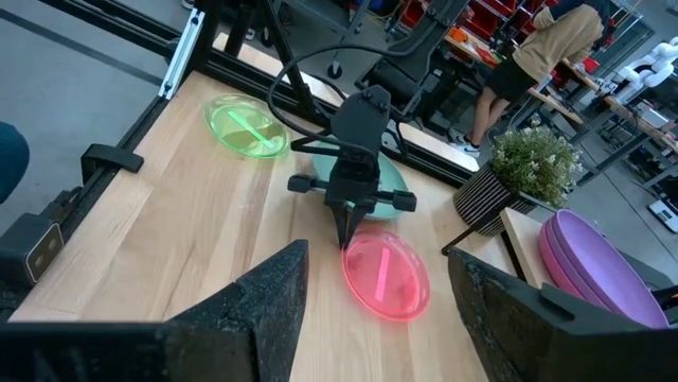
Compared with the plate located at <387, 277>, the person located at <535, 48> is farther from the lens by 2.044 m.
Along the optical axis, the spot at pixel <123, 100> is offset behind the spot at pixel <358, 146> by 1.183 m.
The range from the camera to the spot at pixel <167, 141> is 0.485 m.
Straight-line distance, the spot at pixel <123, 100> to the plate located at <387, 277>: 1.605 m.
Along the camera's viewing axis, the spot at pixel <587, 115> is 3.422 m out.
